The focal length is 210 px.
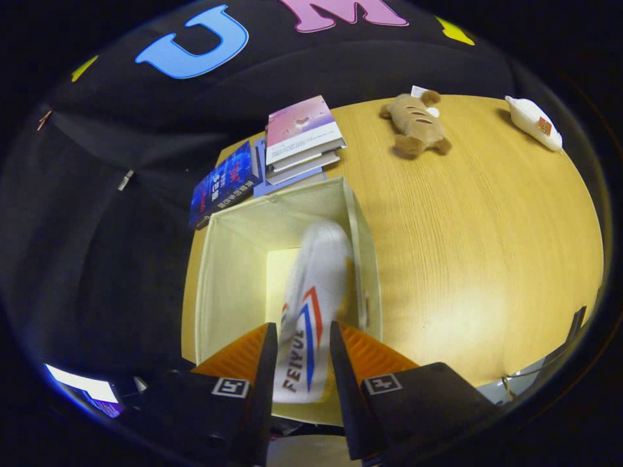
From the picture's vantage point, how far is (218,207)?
19.47 inches

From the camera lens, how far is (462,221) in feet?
0.943

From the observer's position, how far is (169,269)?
2.325 feet

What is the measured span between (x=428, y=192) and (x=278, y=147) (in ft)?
1.002

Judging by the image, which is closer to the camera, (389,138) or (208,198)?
(389,138)

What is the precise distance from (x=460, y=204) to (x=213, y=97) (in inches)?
29.74

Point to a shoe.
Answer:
(307,304)

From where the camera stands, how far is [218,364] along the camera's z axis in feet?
0.264

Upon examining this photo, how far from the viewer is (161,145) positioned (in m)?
0.634

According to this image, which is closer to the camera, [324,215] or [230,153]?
[324,215]

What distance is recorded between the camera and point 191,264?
519 millimetres

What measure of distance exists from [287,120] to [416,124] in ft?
0.958

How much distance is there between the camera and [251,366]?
83 millimetres

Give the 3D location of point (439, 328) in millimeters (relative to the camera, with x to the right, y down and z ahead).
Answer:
(186, 153, 236)

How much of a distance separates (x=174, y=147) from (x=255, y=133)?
346mm

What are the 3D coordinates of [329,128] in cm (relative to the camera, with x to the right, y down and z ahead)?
(3.7, -23.5, 36.6)

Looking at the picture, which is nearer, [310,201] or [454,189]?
[310,201]

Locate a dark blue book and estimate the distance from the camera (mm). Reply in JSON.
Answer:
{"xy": [224, 181], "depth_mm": 494}

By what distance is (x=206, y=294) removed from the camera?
0.232m
